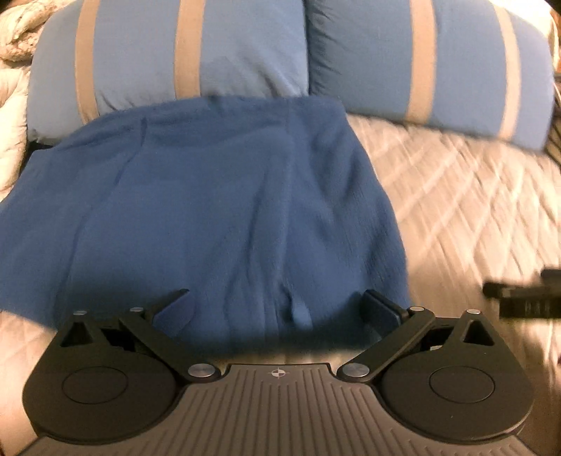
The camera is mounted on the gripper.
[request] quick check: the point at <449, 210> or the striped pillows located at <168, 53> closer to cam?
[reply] The point at <449, 210> sits closer.
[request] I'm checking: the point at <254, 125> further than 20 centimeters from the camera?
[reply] Yes.
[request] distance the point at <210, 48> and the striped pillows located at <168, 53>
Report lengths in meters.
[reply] Just about 0.063 meters.
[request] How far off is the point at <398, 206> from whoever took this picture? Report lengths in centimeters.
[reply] 24.0 centimeters from the camera.
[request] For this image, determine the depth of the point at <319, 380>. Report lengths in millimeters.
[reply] 57 millimeters, roughly.
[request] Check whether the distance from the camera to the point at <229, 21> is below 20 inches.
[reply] Yes.
